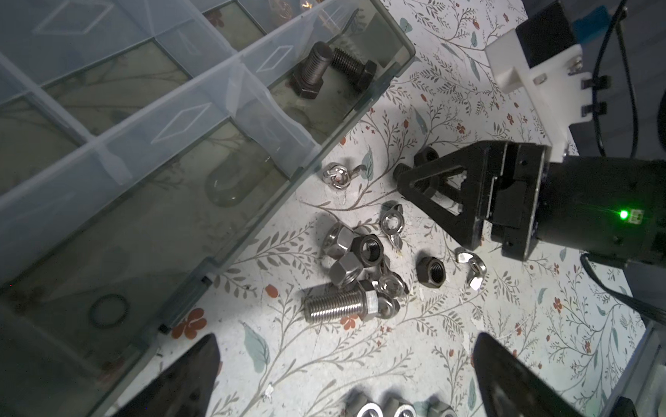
What distance is the point at x=40, y=233 from the camera at (mm)? Answer: 115 millimeters
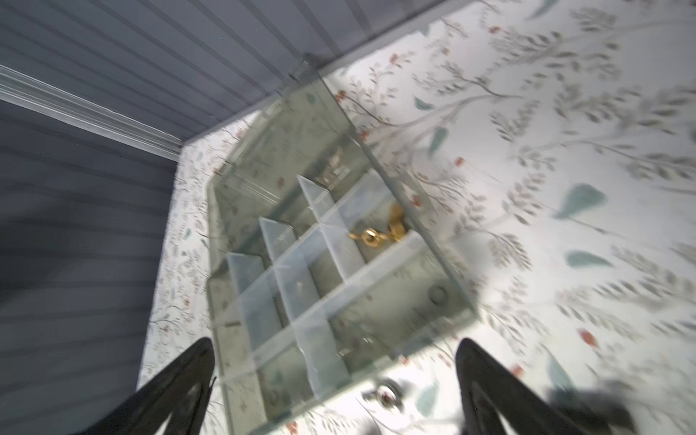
What distance is the point at x=326, y=268 from the camera at (mm)? Answer: 295 millimeters
